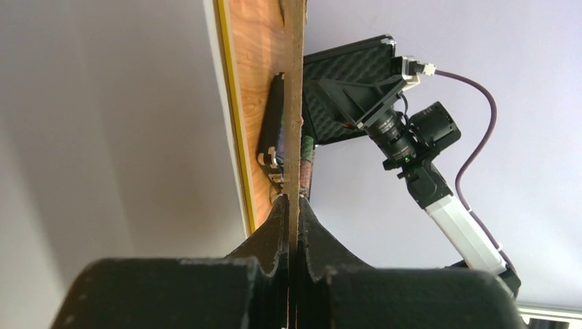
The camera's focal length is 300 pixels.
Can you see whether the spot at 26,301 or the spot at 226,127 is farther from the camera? The spot at 226,127.
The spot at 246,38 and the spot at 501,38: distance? 613mm.
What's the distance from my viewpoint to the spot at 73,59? 197mm.
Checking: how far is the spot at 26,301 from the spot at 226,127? 273mm.
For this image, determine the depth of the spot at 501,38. 692mm.
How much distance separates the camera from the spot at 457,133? 472mm.
